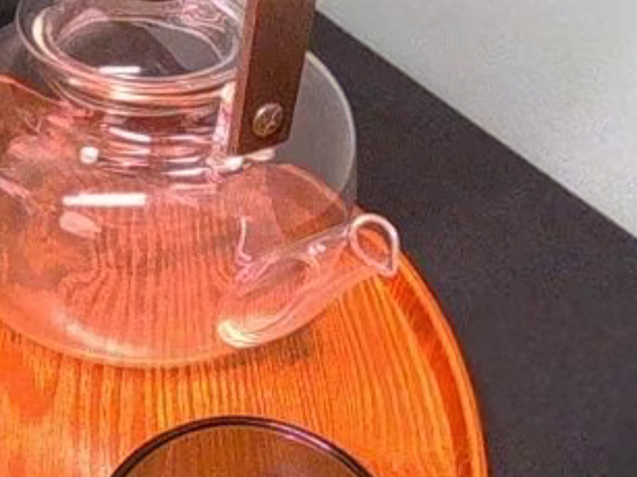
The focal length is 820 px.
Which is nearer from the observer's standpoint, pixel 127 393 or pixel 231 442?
pixel 231 442

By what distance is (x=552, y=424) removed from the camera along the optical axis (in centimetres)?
28.0

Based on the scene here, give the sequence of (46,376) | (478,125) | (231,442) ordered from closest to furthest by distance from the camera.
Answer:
(231,442), (46,376), (478,125)

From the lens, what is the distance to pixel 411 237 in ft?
1.14

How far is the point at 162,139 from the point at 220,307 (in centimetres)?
5.1

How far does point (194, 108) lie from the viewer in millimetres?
225

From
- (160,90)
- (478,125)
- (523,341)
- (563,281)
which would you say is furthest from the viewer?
(478,125)

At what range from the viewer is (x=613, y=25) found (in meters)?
0.36

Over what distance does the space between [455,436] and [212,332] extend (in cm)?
8.3

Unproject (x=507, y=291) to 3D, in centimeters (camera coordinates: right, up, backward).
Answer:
(7.3, -2.1, -33.0)

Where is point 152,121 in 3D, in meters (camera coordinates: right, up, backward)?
(-0.046, 0.033, -0.225)

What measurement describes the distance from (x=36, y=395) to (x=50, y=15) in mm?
117

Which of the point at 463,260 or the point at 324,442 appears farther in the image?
the point at 463,260

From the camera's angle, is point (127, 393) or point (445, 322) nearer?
point (127, 393)

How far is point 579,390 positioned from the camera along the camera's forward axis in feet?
0.97

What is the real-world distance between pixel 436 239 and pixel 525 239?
0.129 ft

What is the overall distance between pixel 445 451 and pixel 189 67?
14.0cm

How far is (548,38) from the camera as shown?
1.283 ft

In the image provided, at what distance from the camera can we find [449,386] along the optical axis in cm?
26.8

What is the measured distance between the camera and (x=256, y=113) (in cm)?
21.1

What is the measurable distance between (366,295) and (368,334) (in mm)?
20

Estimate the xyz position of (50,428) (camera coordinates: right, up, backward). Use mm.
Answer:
(-81, -58, -239)

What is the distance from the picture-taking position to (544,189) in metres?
0.39
